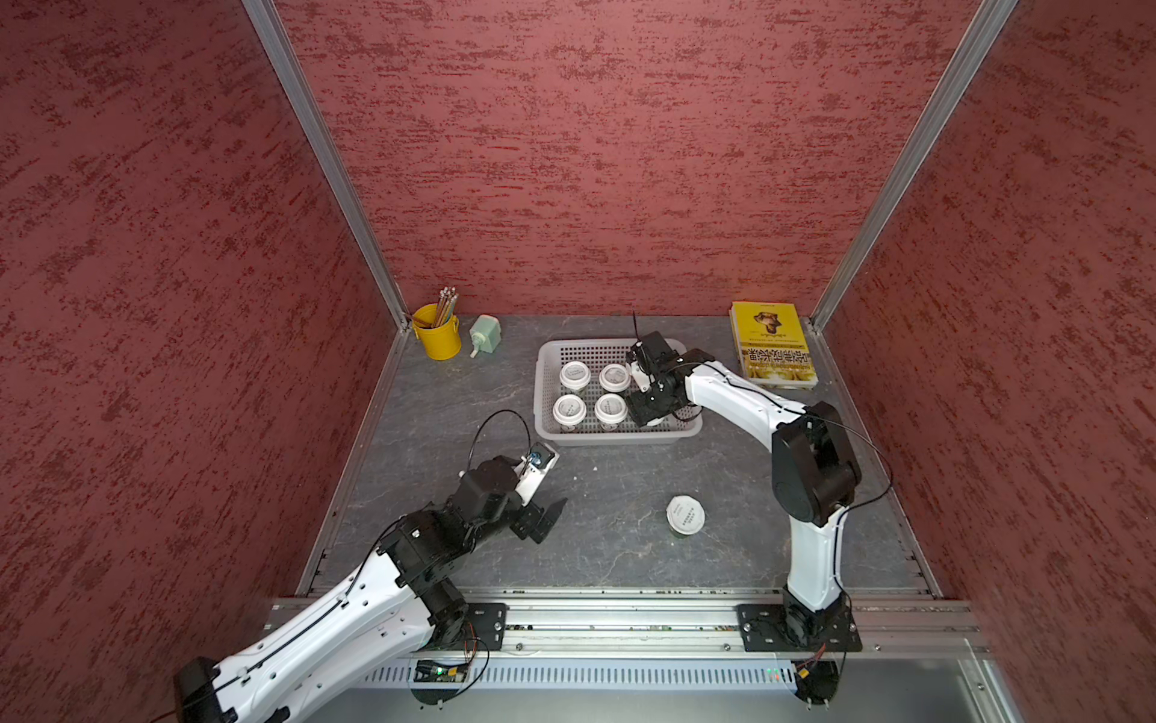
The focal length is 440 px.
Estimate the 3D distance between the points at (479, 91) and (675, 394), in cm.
66.2
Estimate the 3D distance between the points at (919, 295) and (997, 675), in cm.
67.9
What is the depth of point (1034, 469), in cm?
66.4
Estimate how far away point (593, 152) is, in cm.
90.0
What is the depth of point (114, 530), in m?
0.513
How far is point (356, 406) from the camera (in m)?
1.041
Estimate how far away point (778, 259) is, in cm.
112.5
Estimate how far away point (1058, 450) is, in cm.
63.2
